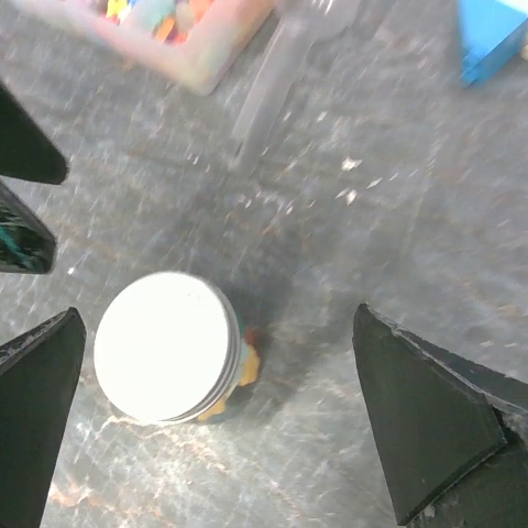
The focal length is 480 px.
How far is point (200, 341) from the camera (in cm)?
25.1
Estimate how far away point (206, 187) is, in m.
0.36
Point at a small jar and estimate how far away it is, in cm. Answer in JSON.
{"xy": [177, 358], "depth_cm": 25.2}
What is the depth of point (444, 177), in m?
0.30
